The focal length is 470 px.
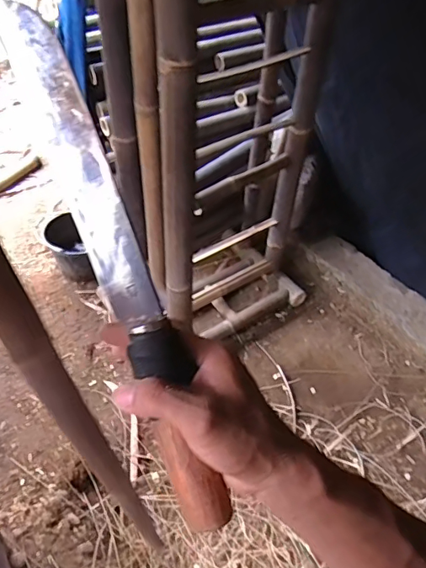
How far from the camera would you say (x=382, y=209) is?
6.278ft

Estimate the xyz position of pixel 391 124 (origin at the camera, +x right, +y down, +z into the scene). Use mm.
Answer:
(617, -554, 1637)

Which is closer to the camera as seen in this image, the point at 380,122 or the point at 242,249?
the point at 380,122

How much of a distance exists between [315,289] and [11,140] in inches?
71.57

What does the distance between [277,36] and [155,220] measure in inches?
30.27

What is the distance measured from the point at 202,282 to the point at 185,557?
988 mm

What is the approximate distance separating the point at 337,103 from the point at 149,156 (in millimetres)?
1006

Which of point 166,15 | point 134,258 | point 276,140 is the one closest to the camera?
point 134,258

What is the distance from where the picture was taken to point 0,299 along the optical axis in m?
0.251

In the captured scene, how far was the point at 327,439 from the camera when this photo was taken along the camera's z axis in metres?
1.579

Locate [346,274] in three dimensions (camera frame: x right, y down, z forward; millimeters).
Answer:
(572, -40, 2027)

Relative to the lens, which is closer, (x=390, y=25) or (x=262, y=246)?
(x=390, y=25)

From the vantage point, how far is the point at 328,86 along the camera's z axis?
1.721 m

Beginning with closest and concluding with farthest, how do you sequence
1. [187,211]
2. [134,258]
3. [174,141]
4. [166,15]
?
[134,258]
[166,15]
[174,141]
[187,211]

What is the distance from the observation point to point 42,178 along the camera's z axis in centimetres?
241.5

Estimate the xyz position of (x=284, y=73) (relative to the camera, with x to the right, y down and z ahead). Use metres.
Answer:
(0.276, -0.816, 1.827)

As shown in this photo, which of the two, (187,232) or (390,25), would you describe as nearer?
(187,232)

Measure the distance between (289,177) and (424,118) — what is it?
0.461 m

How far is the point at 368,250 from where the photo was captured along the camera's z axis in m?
2.113

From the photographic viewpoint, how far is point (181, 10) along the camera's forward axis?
2.400 ft

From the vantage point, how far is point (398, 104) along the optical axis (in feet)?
5.102

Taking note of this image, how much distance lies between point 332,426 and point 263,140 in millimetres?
1010

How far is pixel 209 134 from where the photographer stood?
186.4 centimetres
